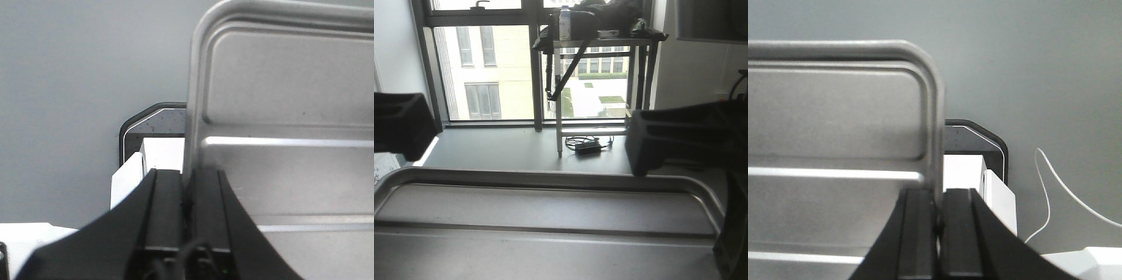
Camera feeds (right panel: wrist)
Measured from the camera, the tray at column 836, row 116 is 124 millimetres away.
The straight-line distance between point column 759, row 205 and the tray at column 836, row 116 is 58 millimetres.
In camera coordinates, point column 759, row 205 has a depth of 135 millimetres.
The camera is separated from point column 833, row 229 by 132 millimetres.
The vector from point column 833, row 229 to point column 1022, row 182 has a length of 1038 millimetres.
